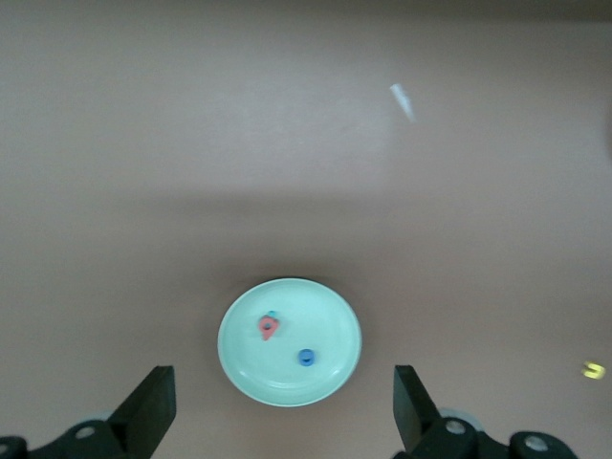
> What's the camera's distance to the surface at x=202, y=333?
approximately 53.9 cm
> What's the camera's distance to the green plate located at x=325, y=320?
approximately 54.0 cm
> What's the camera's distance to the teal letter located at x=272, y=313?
approximately 53.1 cm
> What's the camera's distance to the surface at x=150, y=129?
approximately 47.5 cm
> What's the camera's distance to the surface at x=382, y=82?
approximately 47.9 cm
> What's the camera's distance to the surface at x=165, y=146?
approximately 48.1 cm
